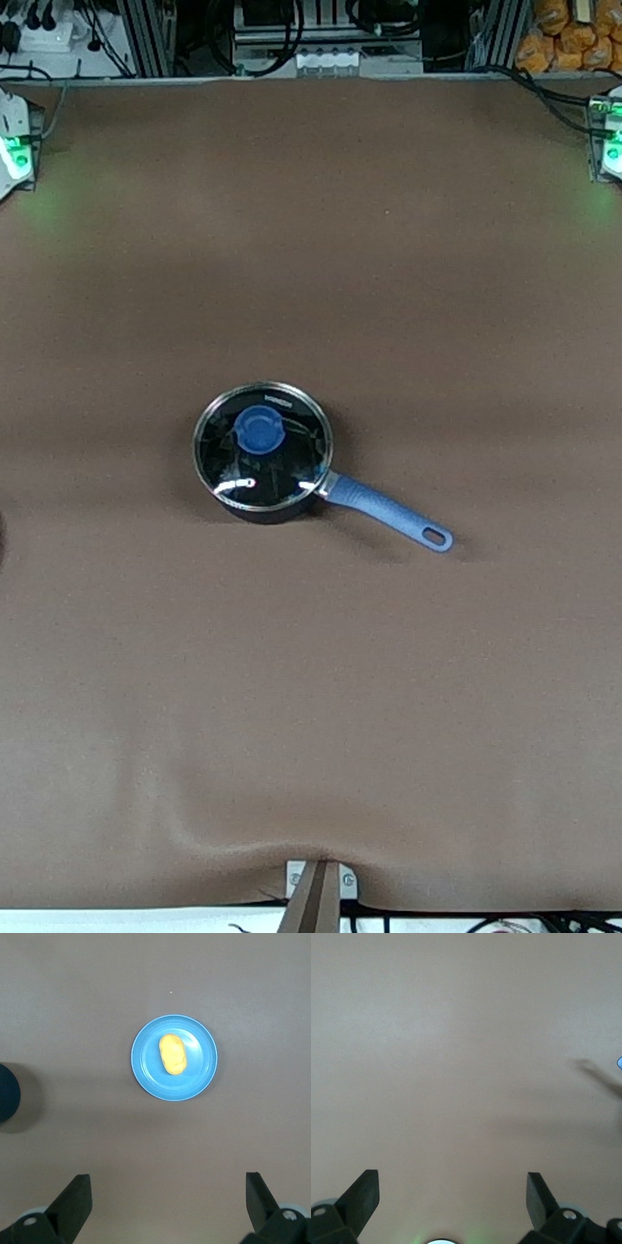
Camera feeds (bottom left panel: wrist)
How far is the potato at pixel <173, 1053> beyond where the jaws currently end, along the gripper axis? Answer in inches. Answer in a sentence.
I'd say 16.5 inches.
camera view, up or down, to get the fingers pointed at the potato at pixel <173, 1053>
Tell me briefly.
Up, toward the potato at pixel <173, 1053>.
